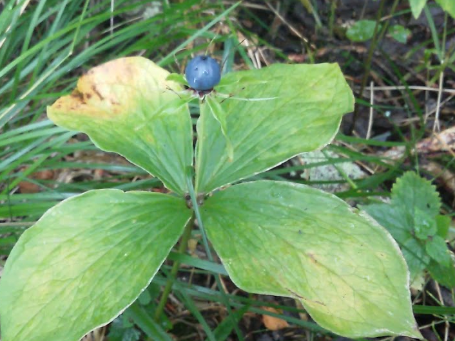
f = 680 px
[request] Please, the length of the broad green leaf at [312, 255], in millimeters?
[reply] 83 millimetres
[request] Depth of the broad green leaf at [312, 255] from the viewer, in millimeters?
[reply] 233 millimetres
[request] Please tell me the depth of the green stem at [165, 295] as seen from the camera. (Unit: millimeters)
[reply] 278 millimetres
